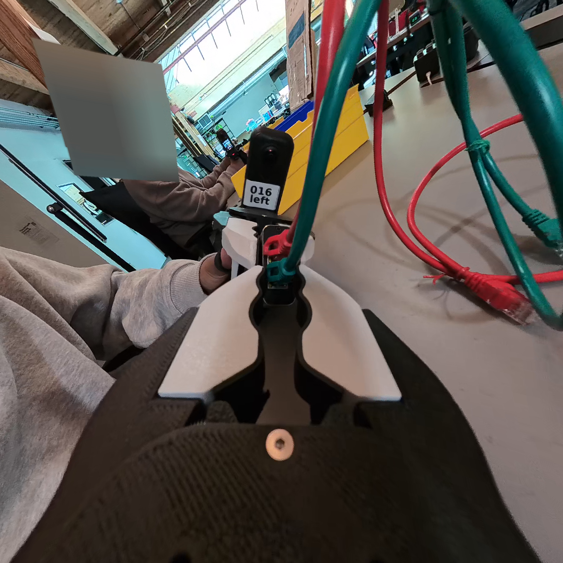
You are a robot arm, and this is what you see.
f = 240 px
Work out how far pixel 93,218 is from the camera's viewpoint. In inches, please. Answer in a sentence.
Along the camera's viewing axis, pixel 93,218 is 159.3 inches out.
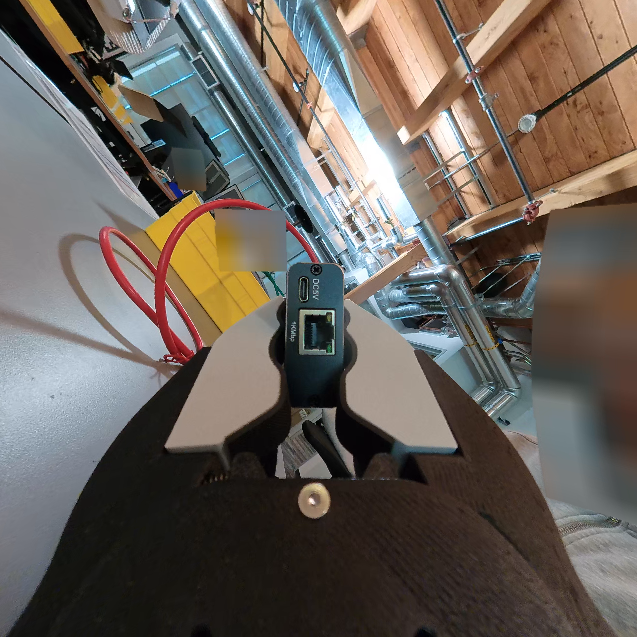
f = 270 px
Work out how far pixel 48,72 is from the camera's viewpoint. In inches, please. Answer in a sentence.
Along the camera's viewing axis, pixel 48,72 is 68.9 inches out.
